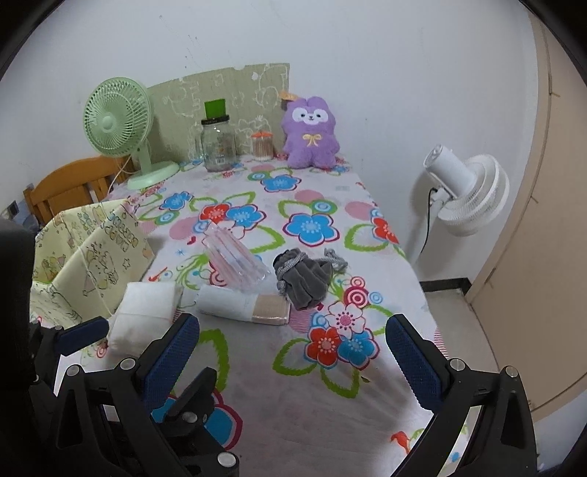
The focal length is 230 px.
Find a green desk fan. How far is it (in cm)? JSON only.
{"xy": [117, 121], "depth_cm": 33.8}
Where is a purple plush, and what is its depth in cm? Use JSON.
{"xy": [310, 134], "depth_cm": 49.1}
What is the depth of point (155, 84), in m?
0.462
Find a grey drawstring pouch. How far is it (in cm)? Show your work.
Pixel: (303, 276)
Opposite edges: (275, 272), (328, 288)
Size in the image = √((328 − 275)² + (288 − 272)²) = 55 px
True size ≈ 5.5 cm
Distance from the camera = focal length × true size / size in the image = 230 × 5.5 / 55 = 23.0 cm
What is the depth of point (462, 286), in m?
1.089
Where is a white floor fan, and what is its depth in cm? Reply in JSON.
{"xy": [465, 191], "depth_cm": 49.2}
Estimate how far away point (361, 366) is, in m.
0.172
